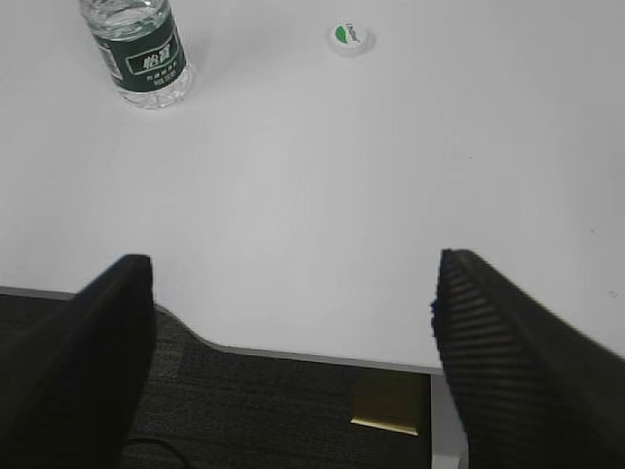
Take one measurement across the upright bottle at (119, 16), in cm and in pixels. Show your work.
True size ≈ 5.6 cm
Endpoints: (88, 26), (169, 2)
Size in pixels = √((169 - 88)² + (26 - 2)²) = 84 px
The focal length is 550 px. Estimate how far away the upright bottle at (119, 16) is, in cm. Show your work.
Depth = focal length × true size / size in pixels = 550 × 5.6 / 84 = 36.7 cm
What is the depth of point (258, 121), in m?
0.430
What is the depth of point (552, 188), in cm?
39.1
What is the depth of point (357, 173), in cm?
40.2
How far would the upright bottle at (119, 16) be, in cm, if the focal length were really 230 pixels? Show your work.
Depth = focal length × true size / size in pixels = 230 × 5.6 / 84 = 15.3 cm
